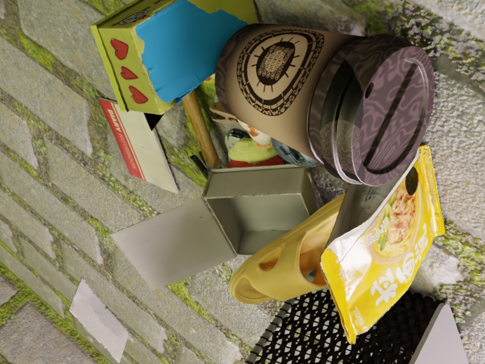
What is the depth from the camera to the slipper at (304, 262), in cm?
110.4
